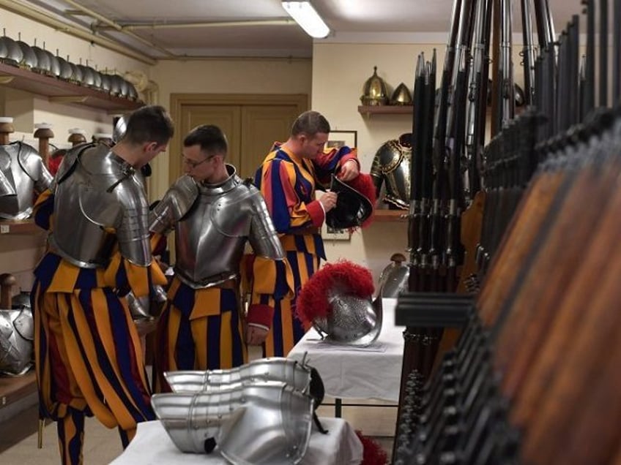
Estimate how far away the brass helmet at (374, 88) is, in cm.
744.9
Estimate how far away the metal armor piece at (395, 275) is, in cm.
626.2
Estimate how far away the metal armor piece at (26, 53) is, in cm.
582.4
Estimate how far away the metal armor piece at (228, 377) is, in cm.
225.4
